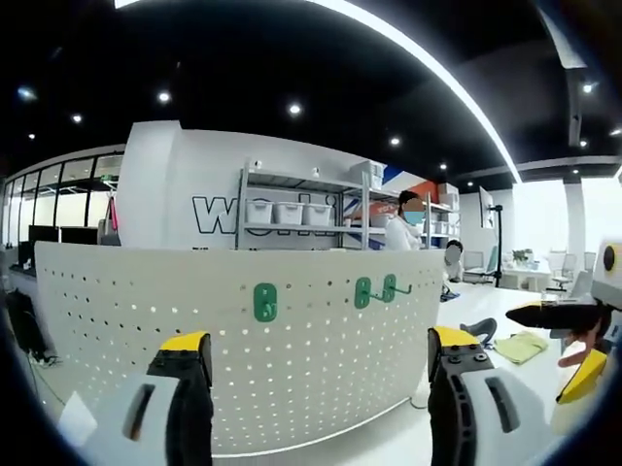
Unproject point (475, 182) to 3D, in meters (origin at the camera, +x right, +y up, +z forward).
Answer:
(4.241, 1.485, 4.092)

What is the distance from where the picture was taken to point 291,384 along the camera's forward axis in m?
0.223

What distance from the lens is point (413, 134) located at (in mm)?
2829

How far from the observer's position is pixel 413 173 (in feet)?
13.230

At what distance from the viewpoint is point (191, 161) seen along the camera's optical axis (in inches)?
84.90

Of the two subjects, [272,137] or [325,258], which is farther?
[272,137]

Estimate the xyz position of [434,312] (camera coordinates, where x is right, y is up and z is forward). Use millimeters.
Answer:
(246, -153, 354)

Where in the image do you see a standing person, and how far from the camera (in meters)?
(400, 233), 1.524 meters

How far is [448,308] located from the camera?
95.8 centimetres

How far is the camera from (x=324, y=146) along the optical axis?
3003 mm

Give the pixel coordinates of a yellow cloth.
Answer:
(521, 346)

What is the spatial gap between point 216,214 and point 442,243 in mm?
4479

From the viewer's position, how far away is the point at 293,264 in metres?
0.223

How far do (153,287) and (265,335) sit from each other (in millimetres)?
136

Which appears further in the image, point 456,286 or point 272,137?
point 272,137

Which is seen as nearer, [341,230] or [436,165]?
[341,230]

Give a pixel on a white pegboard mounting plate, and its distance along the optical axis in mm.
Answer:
(292, 368), 224 mm

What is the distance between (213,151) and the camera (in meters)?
2.276

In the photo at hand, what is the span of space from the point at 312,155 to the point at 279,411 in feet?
10.105

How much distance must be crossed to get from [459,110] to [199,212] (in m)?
3.801
